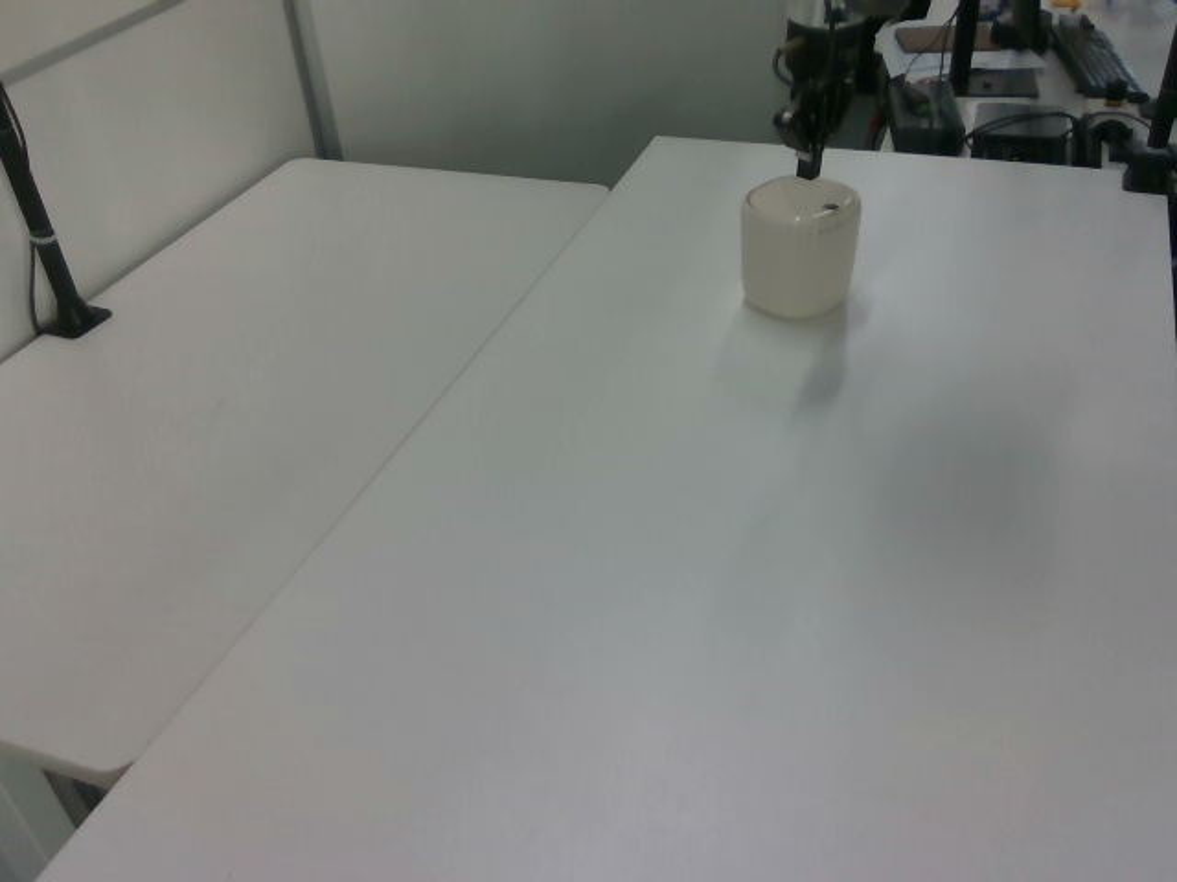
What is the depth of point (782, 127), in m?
1.17
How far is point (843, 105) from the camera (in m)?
1.22
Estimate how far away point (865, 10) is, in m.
0.99
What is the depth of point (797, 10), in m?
1.10
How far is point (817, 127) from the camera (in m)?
1.19
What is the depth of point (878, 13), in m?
0.98
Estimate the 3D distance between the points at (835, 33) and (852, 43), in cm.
2.0
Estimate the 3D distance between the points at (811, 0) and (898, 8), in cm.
13.8
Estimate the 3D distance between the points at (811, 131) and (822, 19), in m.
0.13
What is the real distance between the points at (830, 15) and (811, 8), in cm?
1.9
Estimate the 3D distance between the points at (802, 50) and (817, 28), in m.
0.03
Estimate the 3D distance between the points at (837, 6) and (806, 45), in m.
0.05
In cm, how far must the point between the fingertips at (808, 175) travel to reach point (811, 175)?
1.4
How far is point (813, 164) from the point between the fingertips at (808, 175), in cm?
2.5
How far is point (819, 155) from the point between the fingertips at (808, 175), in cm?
2.8
